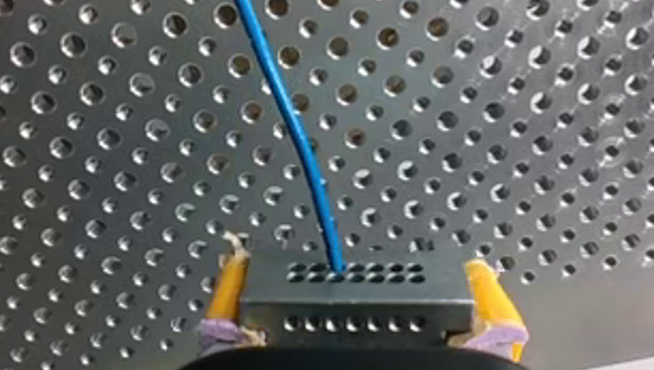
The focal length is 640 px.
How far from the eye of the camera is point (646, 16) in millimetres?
239

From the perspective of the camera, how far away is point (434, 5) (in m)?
0.23

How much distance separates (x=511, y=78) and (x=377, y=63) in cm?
5.3

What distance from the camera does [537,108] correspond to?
0.26m

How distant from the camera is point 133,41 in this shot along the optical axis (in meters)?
0.24

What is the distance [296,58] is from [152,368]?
16.4 cm

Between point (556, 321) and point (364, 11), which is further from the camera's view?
point (556, 321)

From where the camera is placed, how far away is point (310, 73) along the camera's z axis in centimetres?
24.6

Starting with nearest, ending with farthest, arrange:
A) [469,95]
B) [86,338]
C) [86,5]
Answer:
[86,5] < [469,95] < [86,338]

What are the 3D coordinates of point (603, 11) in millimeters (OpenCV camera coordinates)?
(103, -65, 238)

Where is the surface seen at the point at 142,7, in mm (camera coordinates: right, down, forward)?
(-67, -64, 236)

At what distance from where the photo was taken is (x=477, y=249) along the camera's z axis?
28.4 centimetres

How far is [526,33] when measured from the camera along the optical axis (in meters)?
0.24

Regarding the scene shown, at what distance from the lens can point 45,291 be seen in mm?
286

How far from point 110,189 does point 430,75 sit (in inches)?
5.38

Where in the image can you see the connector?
(353,304)

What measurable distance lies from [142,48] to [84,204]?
2.83 inches

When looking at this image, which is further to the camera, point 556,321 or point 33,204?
point 556,321
